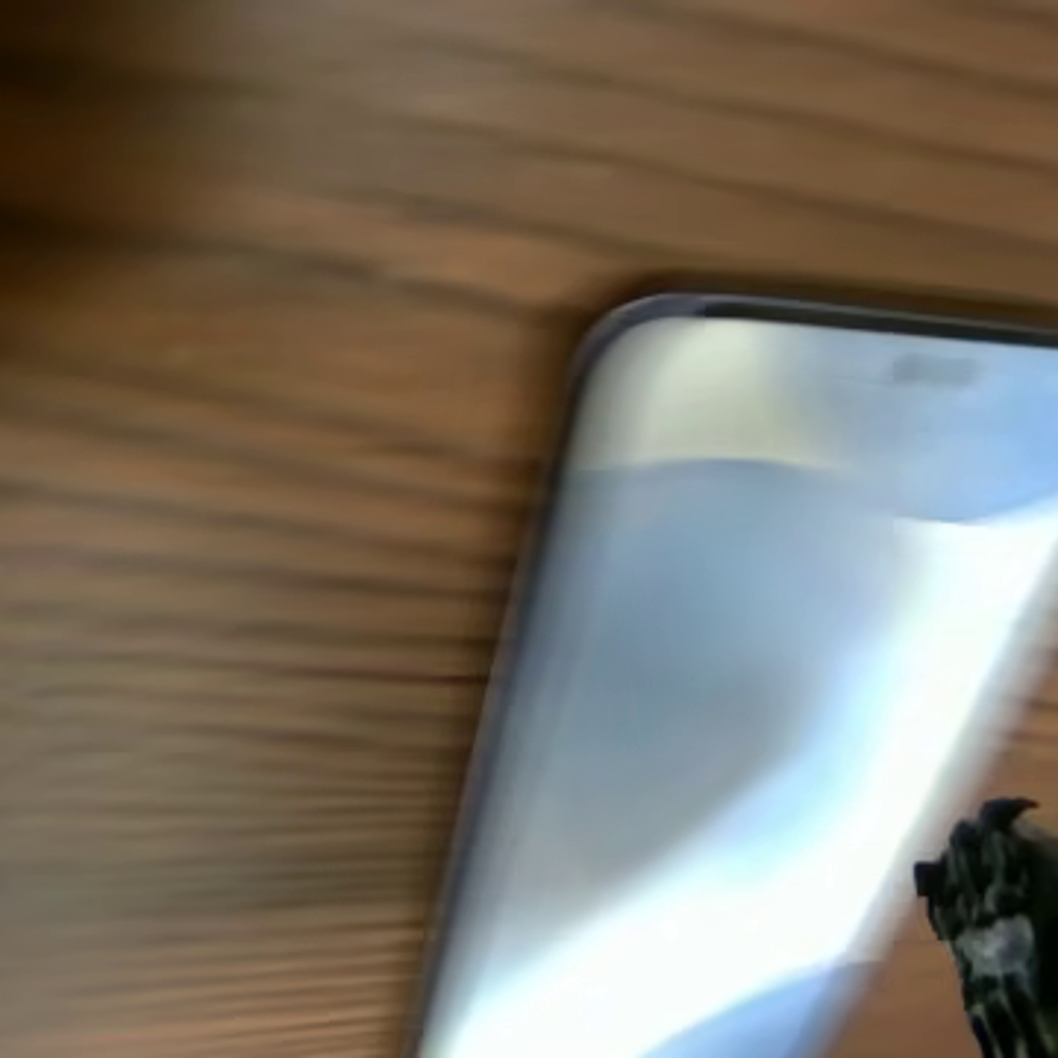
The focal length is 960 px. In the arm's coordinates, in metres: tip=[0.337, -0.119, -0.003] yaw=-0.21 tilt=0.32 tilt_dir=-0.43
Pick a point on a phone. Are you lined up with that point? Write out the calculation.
Phone: at (850, 474)
Spot straight below the gripper: (374, 759)
Gap right in the picture ≈ 0.053 m
Gap up in the picture ≈ 0.031 m
Picture right, in the arm's axes = (cos(yaw), sin(yaw)) = (cos(-0.21), sin(-0.21)) = (0.978, -0.208)
Picture up, in the arm's axes = (-sin(yaw), cos(yaw)) = (0.208, 0.978)
Move = gap right * picture right + gap up * picture up = 0.053 * (0.978, -0.208) + 0.031 * (0.208, 0.978) = (0.058, 0.019) m
Target = tip + move = (0.337, -0.119) + (0.058, 0.019) = (0.395, -0.100) m
Length of the move = sqrt(0.058^2 + 0.019^2) = 0.061 m
Lined up (within 0.02 m)? 0.061 >= 0.02, so no
